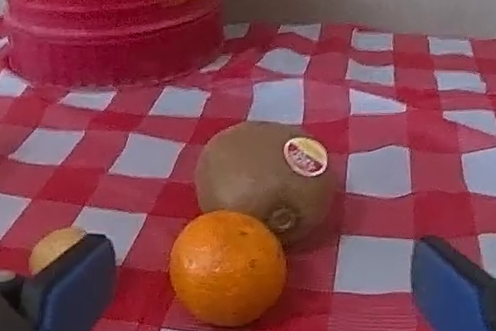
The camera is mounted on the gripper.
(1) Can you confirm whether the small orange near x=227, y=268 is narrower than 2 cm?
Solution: No.
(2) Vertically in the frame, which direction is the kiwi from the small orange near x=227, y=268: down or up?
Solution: up
